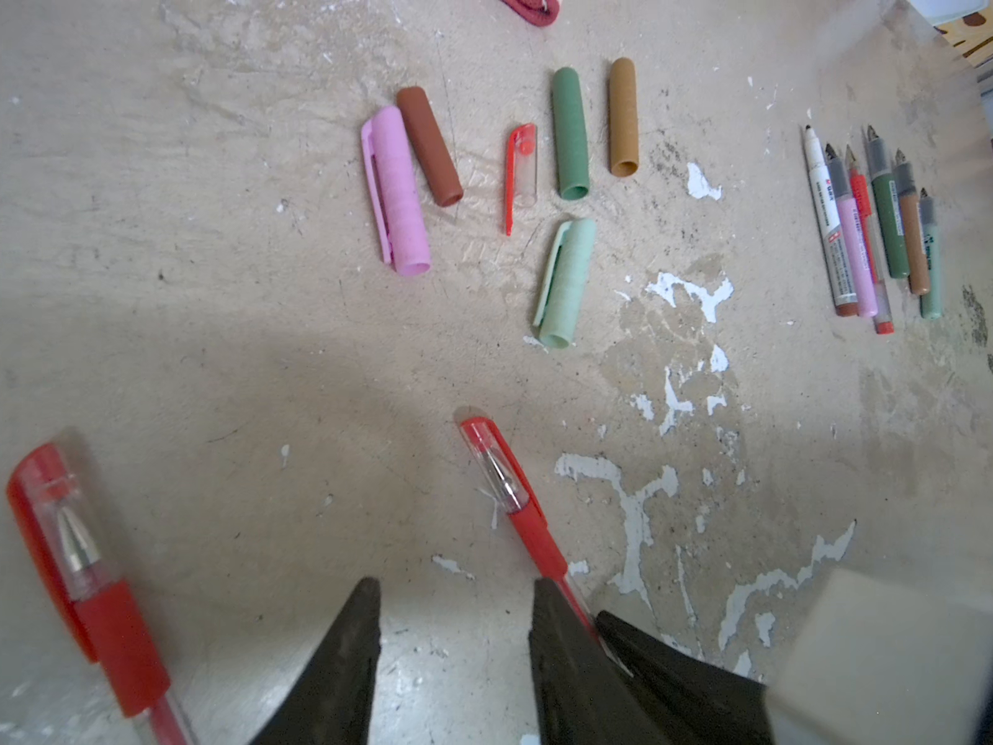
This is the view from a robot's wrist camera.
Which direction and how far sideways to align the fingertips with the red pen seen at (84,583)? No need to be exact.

9cm to the left

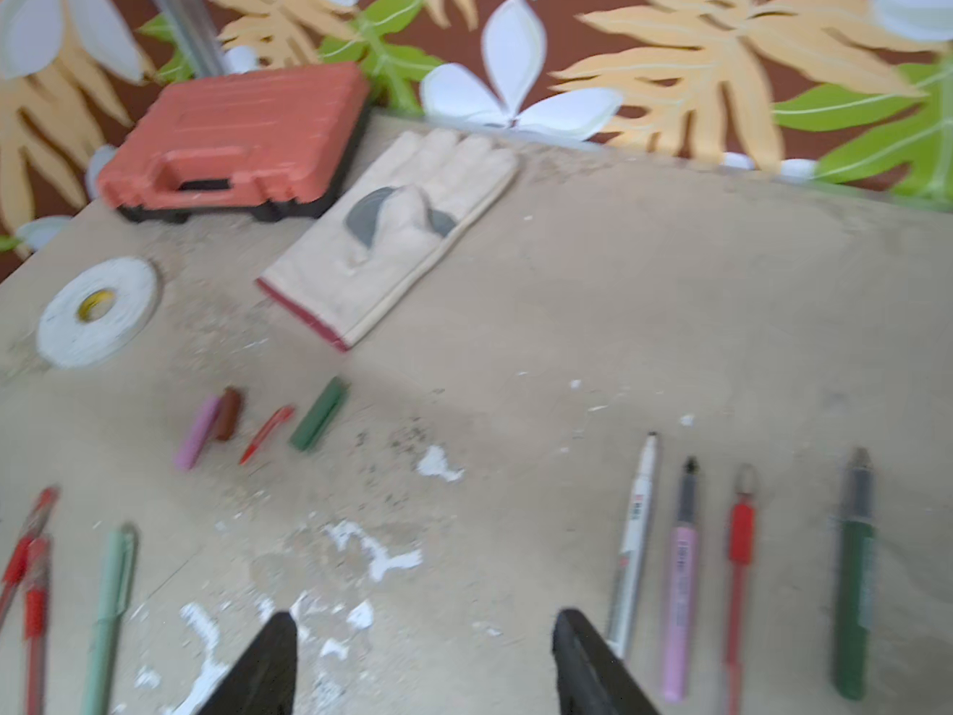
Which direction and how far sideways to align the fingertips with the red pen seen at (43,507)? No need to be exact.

29cm to the left

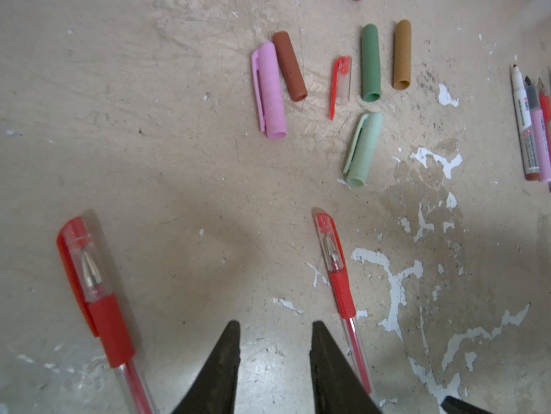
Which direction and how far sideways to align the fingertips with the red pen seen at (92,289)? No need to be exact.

8cm to the left

